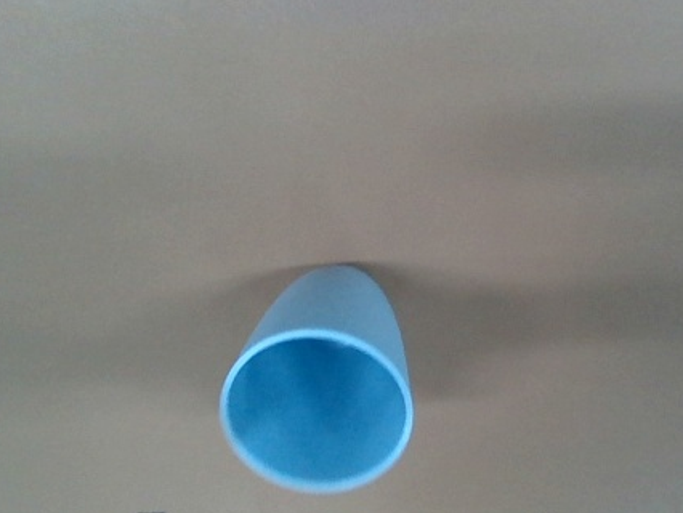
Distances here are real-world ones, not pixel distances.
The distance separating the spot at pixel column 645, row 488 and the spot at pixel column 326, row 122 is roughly 0.307 m.
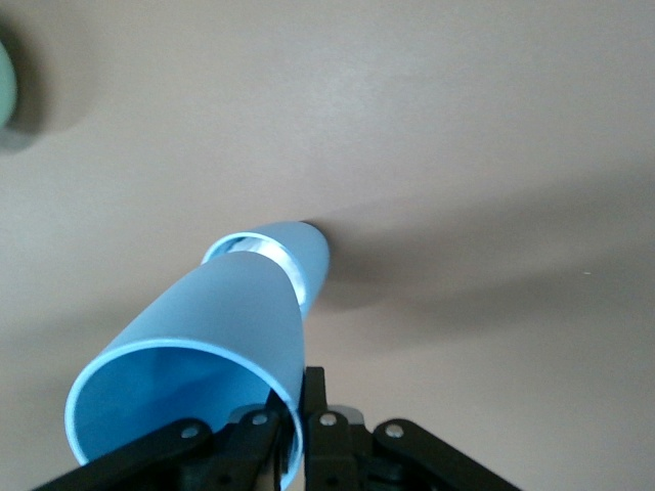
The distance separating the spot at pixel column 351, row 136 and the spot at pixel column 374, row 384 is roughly 0.232 m.
